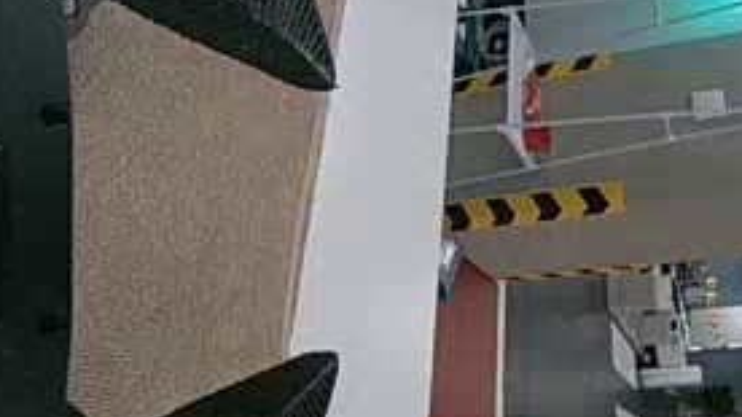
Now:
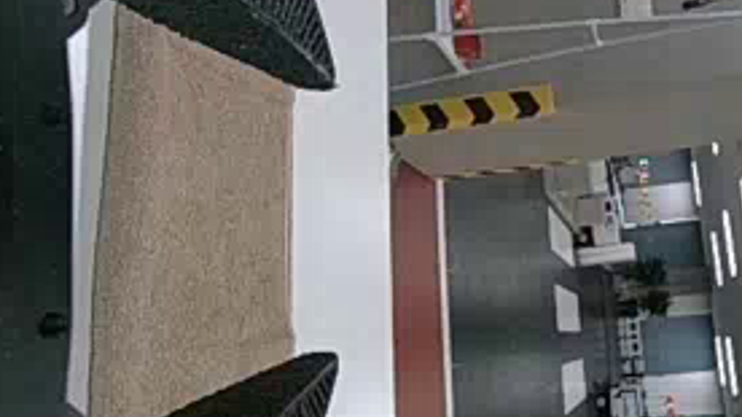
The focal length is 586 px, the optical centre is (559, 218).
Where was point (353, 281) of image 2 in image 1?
[385, 316]
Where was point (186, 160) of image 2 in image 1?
[168, 83]
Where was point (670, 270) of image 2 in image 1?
[740, 398]
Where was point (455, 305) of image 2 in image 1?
out of view
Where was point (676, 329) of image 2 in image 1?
out of view
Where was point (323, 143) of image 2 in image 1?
[366, 143]
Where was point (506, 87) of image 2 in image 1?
[575, 183]
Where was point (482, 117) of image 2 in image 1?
[548, 212]
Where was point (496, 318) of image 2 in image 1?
out of view
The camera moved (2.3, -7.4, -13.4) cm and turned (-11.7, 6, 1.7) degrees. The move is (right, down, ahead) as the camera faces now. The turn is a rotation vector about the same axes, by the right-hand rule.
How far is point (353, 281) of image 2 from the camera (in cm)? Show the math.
In image 1: (385, 316)
Lens distortion: small
Corrected for the turn = (385, 316) rotated by (11.7, -6, -1.7) degrees = (320, 203)
Shift in y = 203 − 281 = -78 px
Pixels from centre = 203 − 218 = -15 px
Depth = (focal length × move down − pixels from centre × move ahead) ÷ shift = (586 × (-7.4) − (-15) × (-13.4)) ÷ (-78) = (-4336.4 − 201) ÷ (-78) = -4537.4 ÷ (-78) = 58.2 cm
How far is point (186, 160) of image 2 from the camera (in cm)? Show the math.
In image 1: (168, 83)
Lens distortion: small
Corrected for the turn = (168, 83) rotated by (11.7, -6, -1.7) degrees = (31, -54)
Shift in y = -54 − 160 = -214 px
Pixels from centre = -54 − 218 = -272 px
Depth = (focal length × move down − pixels from centre × move ahead) ÷ shift = (586 × (-7.4) − (-272) × (-13.4)) ÷ (-214) = (-4336.4 − 3644.8) ÷ (-214) = -7981.2 ÷ (-214) = 37.3 cm
